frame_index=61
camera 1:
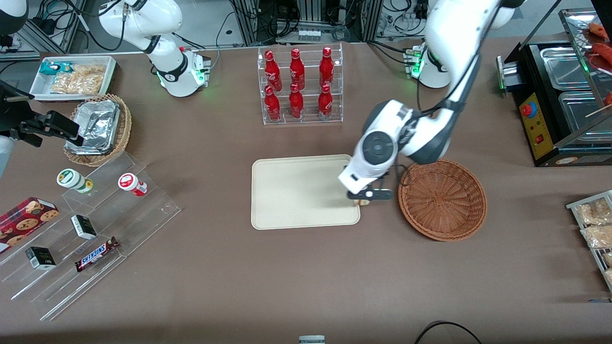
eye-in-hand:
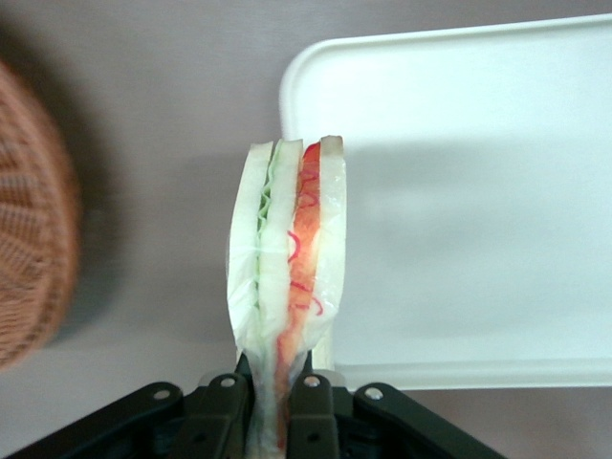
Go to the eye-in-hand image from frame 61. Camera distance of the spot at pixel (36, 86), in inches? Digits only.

9.7

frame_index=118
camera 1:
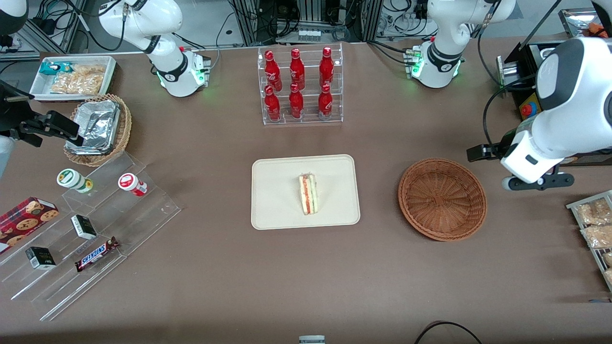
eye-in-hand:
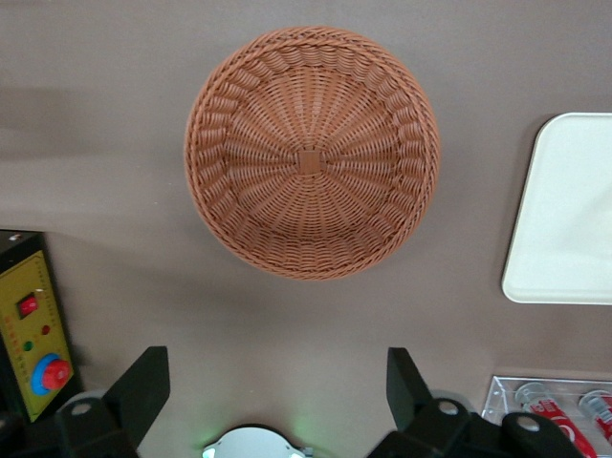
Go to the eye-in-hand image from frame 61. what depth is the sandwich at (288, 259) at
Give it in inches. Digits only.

5.0

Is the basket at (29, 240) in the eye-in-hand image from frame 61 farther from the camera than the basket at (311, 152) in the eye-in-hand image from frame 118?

no

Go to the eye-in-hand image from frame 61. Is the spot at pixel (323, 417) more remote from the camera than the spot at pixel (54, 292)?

no

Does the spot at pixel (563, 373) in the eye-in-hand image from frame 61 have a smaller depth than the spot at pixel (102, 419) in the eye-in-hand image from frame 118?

no

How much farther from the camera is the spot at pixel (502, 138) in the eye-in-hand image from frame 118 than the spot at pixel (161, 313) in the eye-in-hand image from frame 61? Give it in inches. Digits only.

6.0

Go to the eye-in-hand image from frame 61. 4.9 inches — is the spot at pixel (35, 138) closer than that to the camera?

no

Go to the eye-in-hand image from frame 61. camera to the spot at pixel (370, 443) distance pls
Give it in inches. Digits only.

4.2

